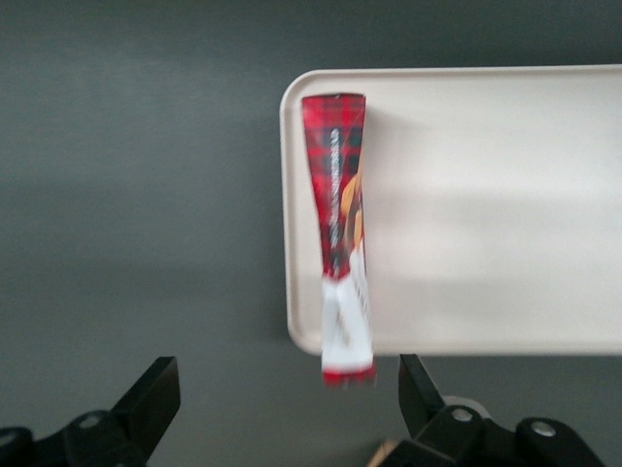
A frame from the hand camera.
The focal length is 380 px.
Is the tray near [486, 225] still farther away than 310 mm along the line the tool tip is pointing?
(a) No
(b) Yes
a
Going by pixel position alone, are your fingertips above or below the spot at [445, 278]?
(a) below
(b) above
a
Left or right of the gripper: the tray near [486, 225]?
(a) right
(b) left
a
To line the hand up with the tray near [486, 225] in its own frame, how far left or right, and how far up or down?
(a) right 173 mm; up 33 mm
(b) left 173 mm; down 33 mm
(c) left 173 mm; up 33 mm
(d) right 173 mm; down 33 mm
a
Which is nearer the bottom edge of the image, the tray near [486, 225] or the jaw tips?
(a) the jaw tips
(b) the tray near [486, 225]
a
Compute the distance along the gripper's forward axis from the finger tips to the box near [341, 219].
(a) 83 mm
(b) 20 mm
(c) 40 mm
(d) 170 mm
a
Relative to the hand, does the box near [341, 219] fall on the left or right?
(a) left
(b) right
b
